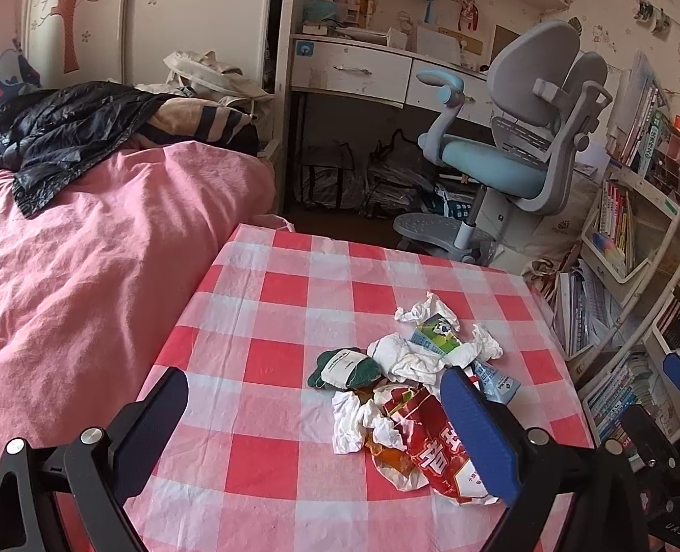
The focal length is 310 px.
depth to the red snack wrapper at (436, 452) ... 209 mm
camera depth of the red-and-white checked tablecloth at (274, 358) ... 298 mm
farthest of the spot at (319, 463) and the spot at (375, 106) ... the spot at (375, 106)
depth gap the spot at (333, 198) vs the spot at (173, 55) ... 719 mm
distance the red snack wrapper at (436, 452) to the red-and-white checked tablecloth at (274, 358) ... 176 mm
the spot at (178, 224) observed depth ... 389 mm
